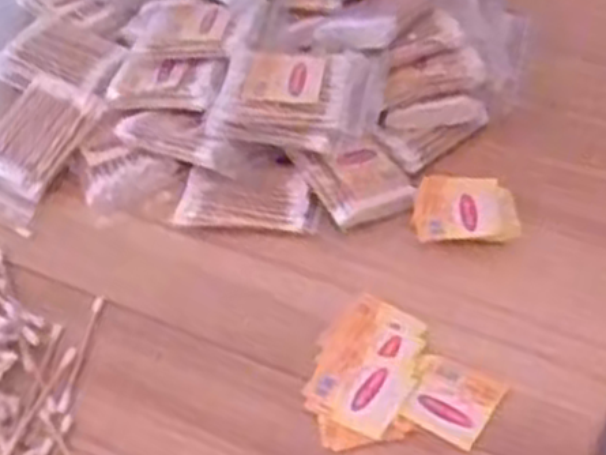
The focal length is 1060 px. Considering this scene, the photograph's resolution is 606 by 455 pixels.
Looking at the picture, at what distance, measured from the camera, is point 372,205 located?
59.7cm

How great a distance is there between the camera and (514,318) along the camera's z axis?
554 mm

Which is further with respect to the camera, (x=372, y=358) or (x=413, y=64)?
(x=413, y=64)

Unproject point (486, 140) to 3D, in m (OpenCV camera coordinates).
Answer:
(0.111, -0.052, 0.636)

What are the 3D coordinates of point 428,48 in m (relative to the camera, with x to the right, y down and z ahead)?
(0.074, -0.107, 0.624)

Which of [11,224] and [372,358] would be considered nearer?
[372,358]

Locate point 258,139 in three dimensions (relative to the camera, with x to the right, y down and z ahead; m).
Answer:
(-0.025, -0.050, 0.604)

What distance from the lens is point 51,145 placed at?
0.646 metres

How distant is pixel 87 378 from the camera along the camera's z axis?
54.6 centimetres

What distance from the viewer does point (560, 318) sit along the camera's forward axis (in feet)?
1.808

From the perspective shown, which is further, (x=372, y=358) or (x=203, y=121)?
(x=203, y=121)

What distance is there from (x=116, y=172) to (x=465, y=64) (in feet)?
0.715

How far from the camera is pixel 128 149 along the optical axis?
2.088ft

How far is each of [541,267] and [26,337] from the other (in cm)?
27.6

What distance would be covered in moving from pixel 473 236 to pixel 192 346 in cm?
16.3

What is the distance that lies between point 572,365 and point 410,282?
0.097m

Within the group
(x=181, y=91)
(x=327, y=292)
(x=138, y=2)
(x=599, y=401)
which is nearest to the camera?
(x=599, y=401)

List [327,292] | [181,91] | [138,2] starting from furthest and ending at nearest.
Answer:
[138,2], [181,91], [327,292]

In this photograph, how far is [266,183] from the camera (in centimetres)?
61.5

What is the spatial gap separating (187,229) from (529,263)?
0.636ft

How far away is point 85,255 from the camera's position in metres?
0.609

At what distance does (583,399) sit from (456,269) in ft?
0.333

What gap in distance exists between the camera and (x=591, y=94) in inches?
26.68
